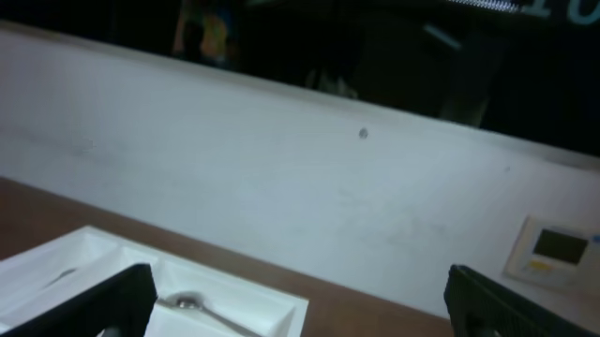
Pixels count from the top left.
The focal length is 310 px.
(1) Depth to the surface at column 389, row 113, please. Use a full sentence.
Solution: The surface at column 389, row 113 sits 60 cm from the camera.
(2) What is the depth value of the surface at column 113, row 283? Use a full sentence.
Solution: Measured from the camera, the surface at column 113, row 283 is 8 cm away.
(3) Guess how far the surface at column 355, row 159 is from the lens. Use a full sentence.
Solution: The surface at column 355, row 159 lies at roughly 63 cm from the camera.
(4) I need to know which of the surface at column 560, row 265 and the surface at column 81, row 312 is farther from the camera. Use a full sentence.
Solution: Comparing the surface at column 81, row 312 and the surface at column 560, row 265, the more distant object is the surface at column 560, row 265.
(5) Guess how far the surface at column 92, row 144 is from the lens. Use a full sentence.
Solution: In this image, the depth of the surface at column 92, row 144 is roughly 73 cm.
